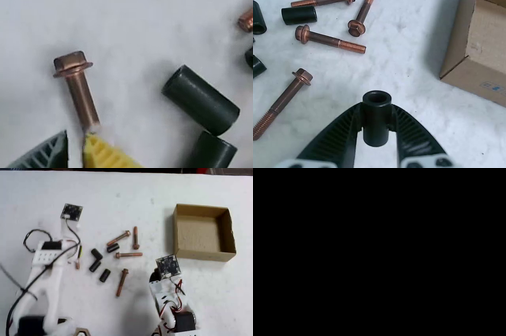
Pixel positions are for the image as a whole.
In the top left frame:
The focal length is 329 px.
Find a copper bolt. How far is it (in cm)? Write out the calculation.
Location: (79, 94)
Opposite edges: (65, 54), (99, 119)
Apparent span = √((99 - 65)² + (119 - 54)²) = 73 px
Real span ≈ 3.7 cm
Depth = focal length × real span / apparent span = 329 × 3.7 / 73 = 16.7 cm
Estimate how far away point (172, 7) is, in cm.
16.7
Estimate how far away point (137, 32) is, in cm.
16.9
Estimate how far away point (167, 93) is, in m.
0.160
